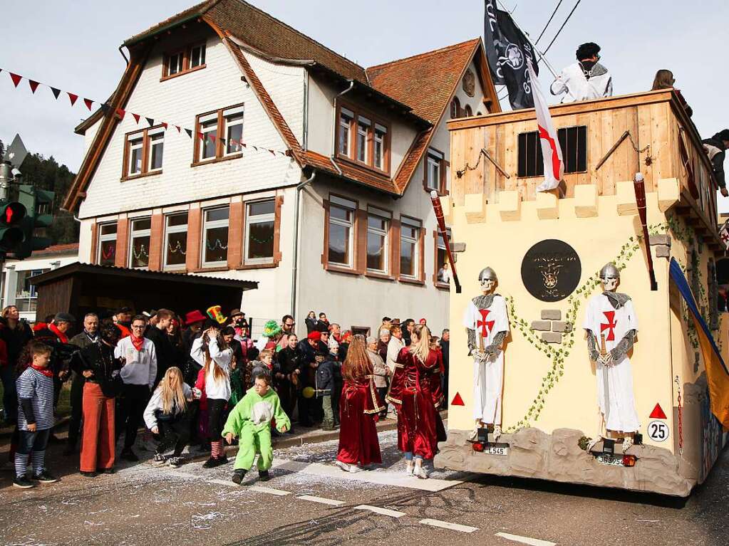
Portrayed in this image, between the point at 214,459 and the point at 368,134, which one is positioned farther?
the point at 368,134

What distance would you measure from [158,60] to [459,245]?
17094mm

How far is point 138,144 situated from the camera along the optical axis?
23344mm

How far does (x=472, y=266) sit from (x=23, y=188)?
492 cm

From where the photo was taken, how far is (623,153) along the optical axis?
8047 millimetres

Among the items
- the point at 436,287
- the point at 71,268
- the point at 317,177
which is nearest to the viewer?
the point at 71,268

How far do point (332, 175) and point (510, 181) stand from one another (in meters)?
11.0

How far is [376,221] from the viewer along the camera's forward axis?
71.3 feet

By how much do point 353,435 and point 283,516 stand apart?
2597mm

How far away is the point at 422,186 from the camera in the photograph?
23.5m

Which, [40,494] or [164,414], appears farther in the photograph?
[164,414]

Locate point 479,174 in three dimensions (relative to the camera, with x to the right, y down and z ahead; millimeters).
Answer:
(1372, -1176, 8836)

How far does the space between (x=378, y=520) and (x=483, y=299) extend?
2.89 m

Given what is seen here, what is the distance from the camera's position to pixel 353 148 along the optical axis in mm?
20828

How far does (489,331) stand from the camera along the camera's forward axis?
8398mm

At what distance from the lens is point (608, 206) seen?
802cm

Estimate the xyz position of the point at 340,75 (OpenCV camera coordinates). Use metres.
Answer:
(-0.62, -5.21, 19.52)

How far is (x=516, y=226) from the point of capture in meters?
8.52

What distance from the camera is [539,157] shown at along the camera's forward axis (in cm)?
850

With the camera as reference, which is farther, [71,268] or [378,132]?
[378,132]

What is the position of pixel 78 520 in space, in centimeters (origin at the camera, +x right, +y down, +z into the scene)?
(-257, 223, 665)

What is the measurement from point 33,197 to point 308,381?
6.77m

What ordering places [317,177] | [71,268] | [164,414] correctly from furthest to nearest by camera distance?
[317,177]
[71,268]
[164,414]
